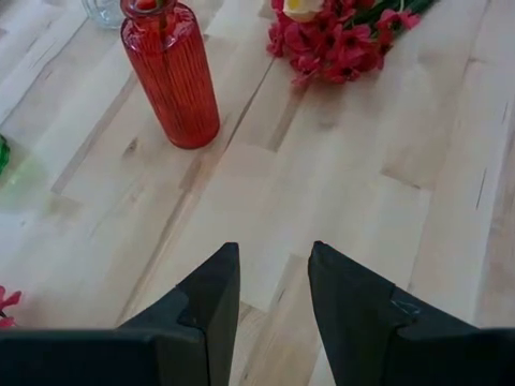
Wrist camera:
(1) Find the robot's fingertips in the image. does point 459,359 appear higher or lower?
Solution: Lower.
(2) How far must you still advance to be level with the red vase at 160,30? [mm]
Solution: 141mm.
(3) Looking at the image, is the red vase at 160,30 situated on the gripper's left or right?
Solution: Left.
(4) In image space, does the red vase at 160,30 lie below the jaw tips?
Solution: No.
